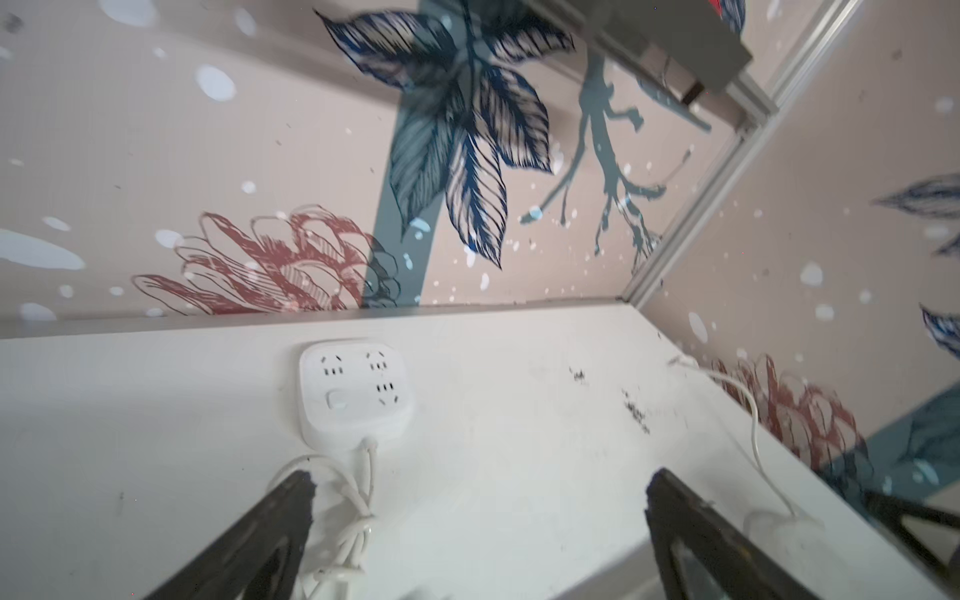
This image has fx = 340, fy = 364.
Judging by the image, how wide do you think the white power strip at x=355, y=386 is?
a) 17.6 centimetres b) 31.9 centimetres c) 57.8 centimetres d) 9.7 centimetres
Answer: d
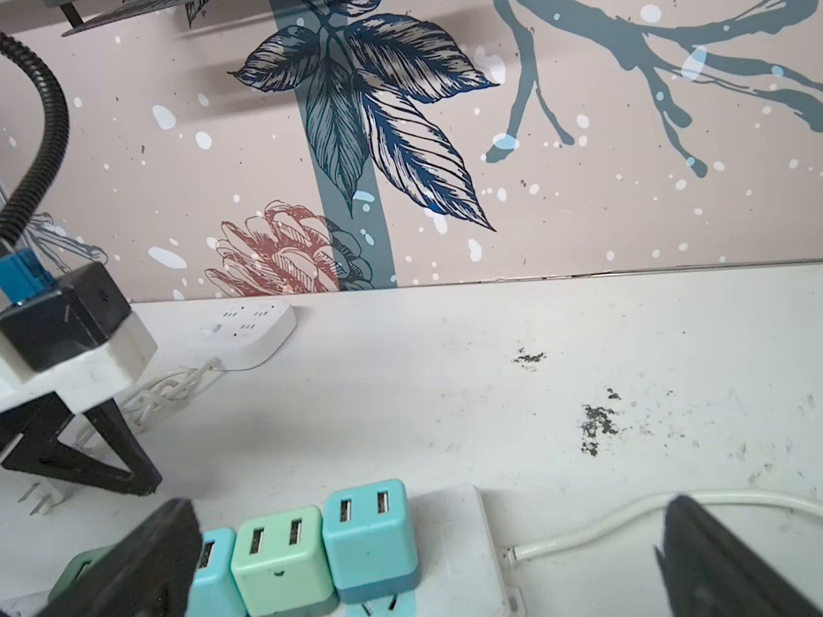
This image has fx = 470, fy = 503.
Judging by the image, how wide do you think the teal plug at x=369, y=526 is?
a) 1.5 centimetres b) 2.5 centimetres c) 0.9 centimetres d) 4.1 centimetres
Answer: d
